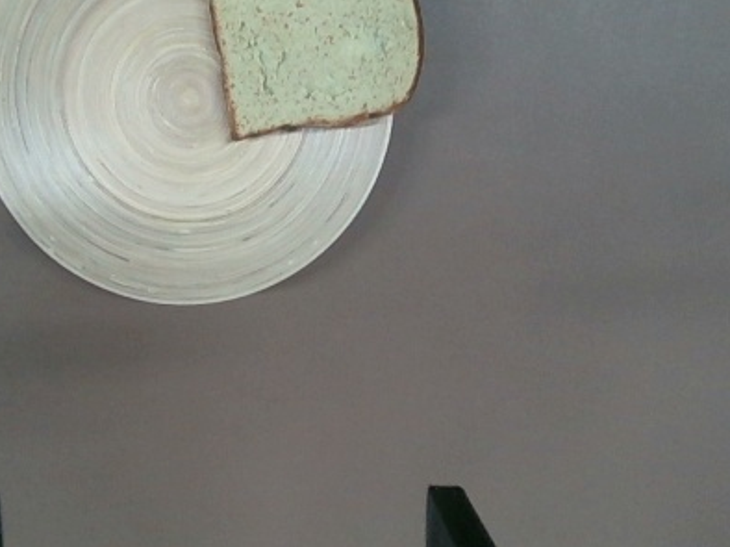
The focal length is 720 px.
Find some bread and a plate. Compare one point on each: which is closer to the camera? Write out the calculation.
Bread: at (317, 38), depth ≈ 48.7 cm
Plate: at (112, 156), depth ≈ 54.3 cm
Depths: 48.7 < 54.3
Closer: bread
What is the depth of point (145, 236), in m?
0.548
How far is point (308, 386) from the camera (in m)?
0.595
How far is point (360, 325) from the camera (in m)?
0.583
